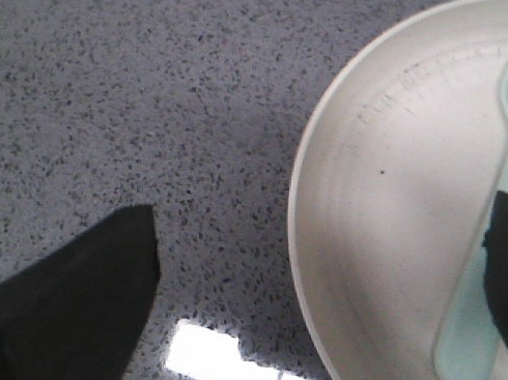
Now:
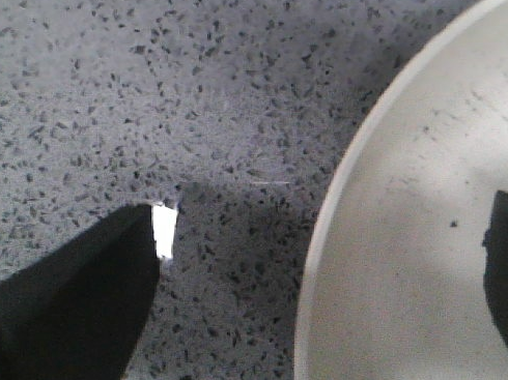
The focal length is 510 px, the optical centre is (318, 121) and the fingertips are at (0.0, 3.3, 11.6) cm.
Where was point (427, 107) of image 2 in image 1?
[357, 102]
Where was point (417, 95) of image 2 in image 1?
[349, 95]
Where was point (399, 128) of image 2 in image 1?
[342, 114]
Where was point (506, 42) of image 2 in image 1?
[398, 64]
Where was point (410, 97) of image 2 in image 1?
[344, 96]
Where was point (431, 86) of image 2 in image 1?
[357, 90]
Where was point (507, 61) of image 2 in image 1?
[402, 75]
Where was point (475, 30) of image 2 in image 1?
[376, 55]
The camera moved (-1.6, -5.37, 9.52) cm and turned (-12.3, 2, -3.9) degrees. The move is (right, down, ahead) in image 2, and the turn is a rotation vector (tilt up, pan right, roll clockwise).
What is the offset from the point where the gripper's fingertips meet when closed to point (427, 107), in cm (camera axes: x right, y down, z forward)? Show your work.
In image 1: (357, 102)
Lens distortion: small
Without the rotation = (357, 102) rotated by (12.3, -2, 3.9) degrees = (345, -8)
Parallax in y = -8 - 107 = -115 px
Pixels from centre = -8 - 121 = -129 px
Depth = (focal length * move down - pixels from centre * move ahead) / parallax = (510 * (-5.37) - (-129) * 9.52) / (-115) = (-2738.7 - (-1228.08)) / (-115) = -1510.62 / (-115) = 13.1 cm
Right of the camera = (x - centre x) * depth / focal length = (427 - 318) * 13.1 / 510 = 2.8 cm
Down from the camera = (y - centre y) * depth / focal length = (107 - 121) * 13.1 / 510 = -0.4 cm
Offset = (right, down, depth) - fingertips = (2.8, -0.4, 13.1) - (0.0, 3.3, 11.6) = (2.8, -3.7, 1.5) cm
Would the fingertips close on that exact spot? no
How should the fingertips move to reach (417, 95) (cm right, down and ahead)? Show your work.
In image 1: (349, 95)
Lens distortion: small
Without the rotation = (349, 95) rotated by (12.3, -2, 3.9) degrees = (337, -16)
Parallax in y = -16 - 95 = -111 px
Pixels from centre = -16 - 121 = -137 px
Depth = (focal length * move down - pixels from centre * move ahead) / parallax = (510 * (-5.37) - (-137) * 9.52) / (-111) = (-2738.7 - (-1304.24)) / (-111) = -1434.46 / (-111) = 12.9 cm
Right of the camera = (x - centre x) * depth / focal length = (417 - 318) * 12.9 / 510 = 2.5 cm
Down from the camera = (y - centre y) * depth / focal length = (95 - 121) * 12.9 / 510 = -0.7 cm
Offset = (right, down, depth) - fingertips = (2.5, -0.7, 12.9) - (0.0, 3.3, 11.6) = (2.5, -4.0, 1.3) cm
Would the fingertips close on that exact spot? no
